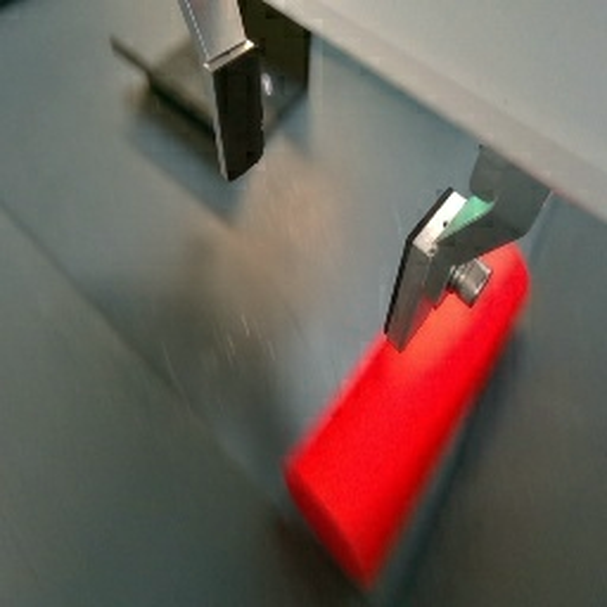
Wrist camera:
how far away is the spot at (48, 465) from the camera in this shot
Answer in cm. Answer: 13.7 cm
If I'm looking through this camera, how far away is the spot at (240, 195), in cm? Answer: 27.5 cm
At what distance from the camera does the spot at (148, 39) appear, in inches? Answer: 13.8 in
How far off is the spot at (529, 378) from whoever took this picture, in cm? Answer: 19.6 cm
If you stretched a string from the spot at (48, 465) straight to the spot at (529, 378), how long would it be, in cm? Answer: 22.6 cm
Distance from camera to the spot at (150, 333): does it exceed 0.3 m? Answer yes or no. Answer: No
